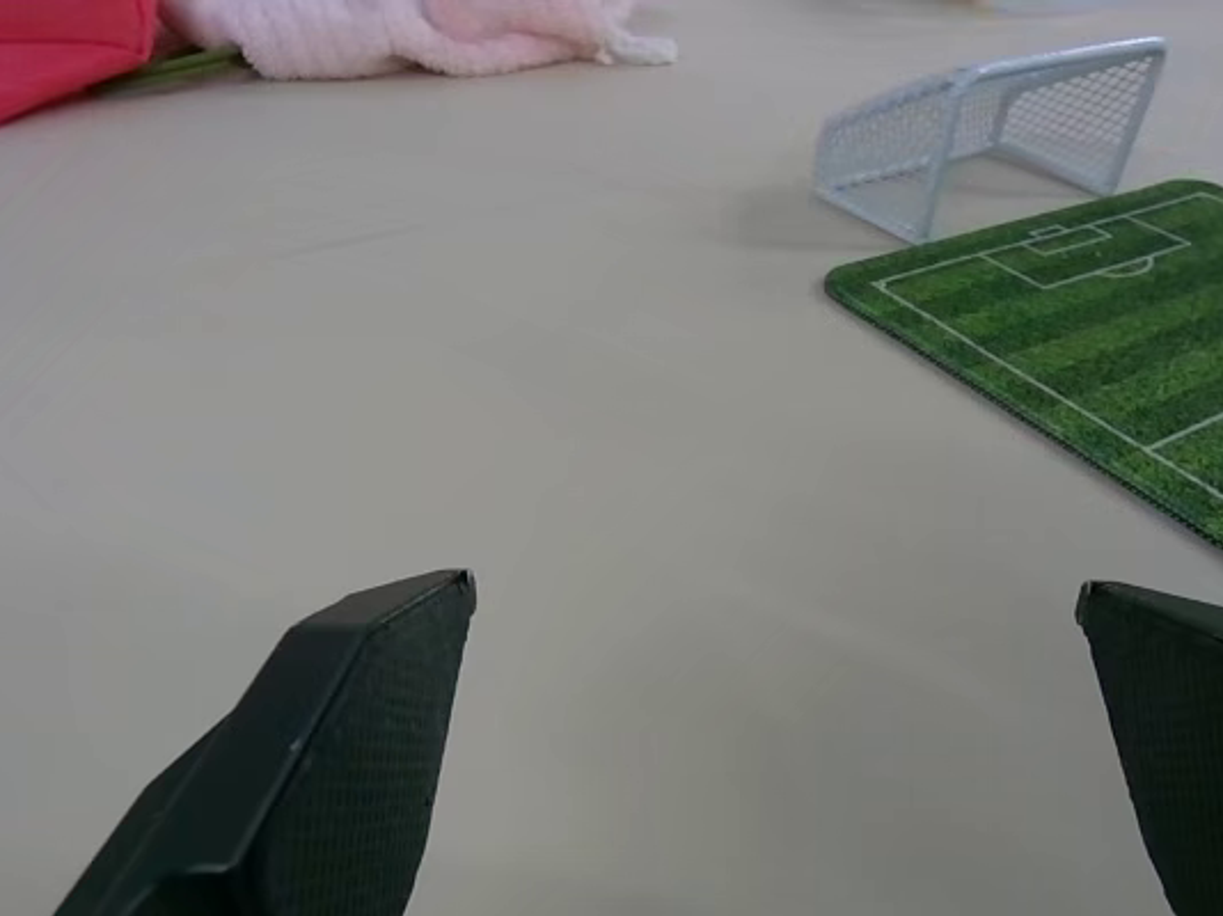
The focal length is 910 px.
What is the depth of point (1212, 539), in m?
0.199
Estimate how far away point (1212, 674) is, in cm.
7.7
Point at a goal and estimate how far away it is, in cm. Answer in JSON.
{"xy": [947, 127], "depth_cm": 28.3}
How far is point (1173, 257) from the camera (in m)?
0.310
